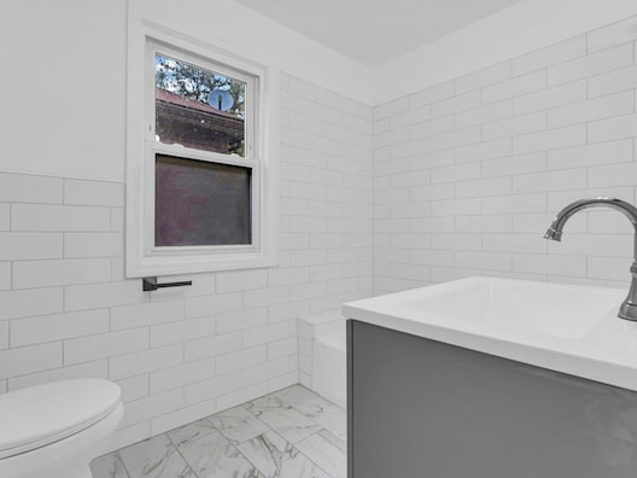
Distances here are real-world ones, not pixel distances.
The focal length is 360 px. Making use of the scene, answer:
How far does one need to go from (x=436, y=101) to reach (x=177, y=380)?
2323 millimetres

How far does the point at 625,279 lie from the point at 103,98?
256 cm

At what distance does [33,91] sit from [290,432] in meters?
1.90

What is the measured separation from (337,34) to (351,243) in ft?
4.74

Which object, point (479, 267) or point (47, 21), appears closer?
point (47, 21)

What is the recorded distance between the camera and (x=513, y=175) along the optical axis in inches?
83.5

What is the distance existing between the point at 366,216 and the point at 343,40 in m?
1.27

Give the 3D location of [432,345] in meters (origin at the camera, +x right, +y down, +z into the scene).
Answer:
(0.22, 0.20, 0.71)

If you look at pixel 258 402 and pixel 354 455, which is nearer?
pixel 354 455

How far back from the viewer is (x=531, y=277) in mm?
2067

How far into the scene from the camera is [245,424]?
190cm

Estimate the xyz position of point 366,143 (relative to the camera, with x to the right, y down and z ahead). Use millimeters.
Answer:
(372, -755, 2851)

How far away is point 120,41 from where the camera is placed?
163 cm

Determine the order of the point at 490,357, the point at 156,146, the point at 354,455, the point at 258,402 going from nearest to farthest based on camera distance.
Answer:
the point at 490,357 < the point at 354,455 < the point at 156,146 < the point at 258,402

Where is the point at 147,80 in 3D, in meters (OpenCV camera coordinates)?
(-0.87, -0.81, 1.82)

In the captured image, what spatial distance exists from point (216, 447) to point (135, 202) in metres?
1.20

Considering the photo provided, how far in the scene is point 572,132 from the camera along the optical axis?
1.91 metres

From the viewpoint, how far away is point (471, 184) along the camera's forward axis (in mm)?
2300

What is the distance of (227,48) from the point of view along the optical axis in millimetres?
2006

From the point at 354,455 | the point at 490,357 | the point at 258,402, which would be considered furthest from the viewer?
the point at 258,402

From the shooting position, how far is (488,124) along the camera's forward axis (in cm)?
222

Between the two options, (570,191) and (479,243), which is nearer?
(570,191)

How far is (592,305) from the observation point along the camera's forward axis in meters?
1.07
